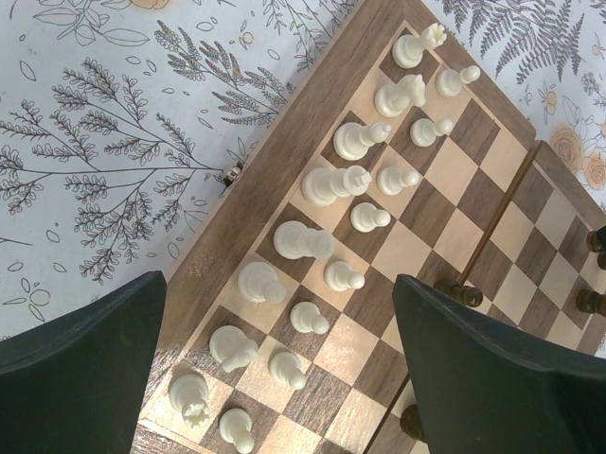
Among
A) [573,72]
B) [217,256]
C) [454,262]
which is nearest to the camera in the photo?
[217,256]

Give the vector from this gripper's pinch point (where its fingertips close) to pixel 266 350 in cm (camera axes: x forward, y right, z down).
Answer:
(5.5, -1.0, 4.2)

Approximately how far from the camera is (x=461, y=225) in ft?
0.826

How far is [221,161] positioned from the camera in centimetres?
21.8

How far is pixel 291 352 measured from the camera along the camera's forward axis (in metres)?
0.206

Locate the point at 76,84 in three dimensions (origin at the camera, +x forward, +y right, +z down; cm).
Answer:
(18.9, -10.8, -6.8)

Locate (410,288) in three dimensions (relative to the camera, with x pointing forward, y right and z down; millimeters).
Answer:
(132, 34, 20)

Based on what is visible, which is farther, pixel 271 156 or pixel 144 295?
pixel 271 156

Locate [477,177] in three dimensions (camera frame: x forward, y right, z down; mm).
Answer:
(256, 108, -31)

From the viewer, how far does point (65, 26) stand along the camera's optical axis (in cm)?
18.7

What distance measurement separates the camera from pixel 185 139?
0.210 metres

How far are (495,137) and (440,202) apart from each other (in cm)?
6.0

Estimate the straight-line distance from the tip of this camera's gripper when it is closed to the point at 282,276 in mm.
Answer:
58

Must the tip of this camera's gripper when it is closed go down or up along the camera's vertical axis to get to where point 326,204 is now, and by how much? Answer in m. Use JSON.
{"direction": "up", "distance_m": 0.032}

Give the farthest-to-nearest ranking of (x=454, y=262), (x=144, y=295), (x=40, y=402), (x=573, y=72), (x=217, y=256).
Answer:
(x=573, y=72)
(x=454, y=262)
(x=217, y=256)
(x=144, y=295)
(x=40, y=402)

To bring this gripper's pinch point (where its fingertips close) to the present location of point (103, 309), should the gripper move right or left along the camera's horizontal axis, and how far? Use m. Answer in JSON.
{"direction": "left", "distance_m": 0.042}

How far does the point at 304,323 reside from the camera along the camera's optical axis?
0.205 meters

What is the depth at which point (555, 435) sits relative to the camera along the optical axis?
0.209 feet

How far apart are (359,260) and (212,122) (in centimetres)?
10.9

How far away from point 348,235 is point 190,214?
0.278ft

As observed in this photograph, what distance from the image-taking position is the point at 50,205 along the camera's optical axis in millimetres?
186

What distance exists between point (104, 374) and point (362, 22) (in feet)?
0.688

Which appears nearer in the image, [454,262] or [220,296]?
[220,296]

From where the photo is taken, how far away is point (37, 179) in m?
0.184

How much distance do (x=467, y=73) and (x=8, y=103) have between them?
9.03 inches

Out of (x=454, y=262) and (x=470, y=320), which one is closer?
(x=470, y=320)

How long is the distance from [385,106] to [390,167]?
0.033 meters
